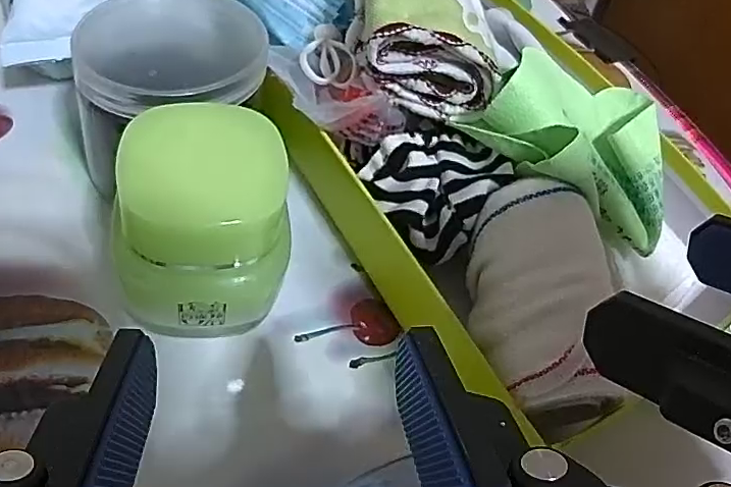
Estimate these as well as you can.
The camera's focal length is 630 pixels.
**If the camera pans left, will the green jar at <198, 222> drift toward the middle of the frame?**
Yes.

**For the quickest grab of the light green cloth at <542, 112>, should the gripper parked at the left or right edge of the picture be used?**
Right.

